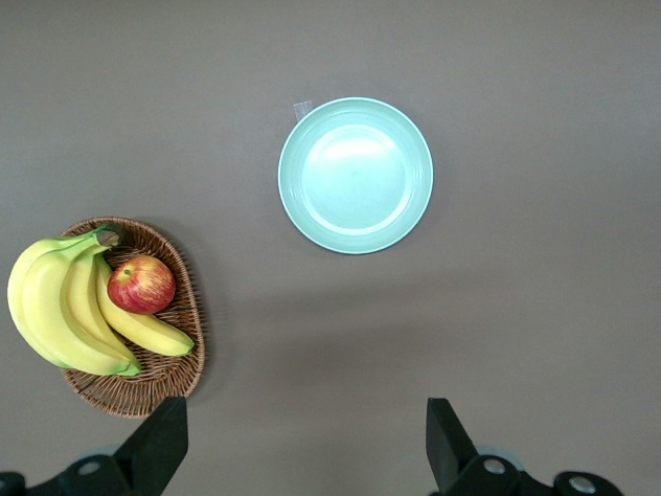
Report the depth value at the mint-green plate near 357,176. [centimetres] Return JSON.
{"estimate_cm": 53.3}
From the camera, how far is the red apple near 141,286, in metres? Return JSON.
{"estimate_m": 0.489}
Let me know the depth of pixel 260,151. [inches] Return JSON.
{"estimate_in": 21.2}
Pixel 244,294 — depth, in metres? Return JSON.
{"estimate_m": 0.562}
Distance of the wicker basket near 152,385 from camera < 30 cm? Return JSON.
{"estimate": false}
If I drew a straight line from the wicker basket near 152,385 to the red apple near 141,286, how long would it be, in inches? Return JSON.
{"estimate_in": 6.6}
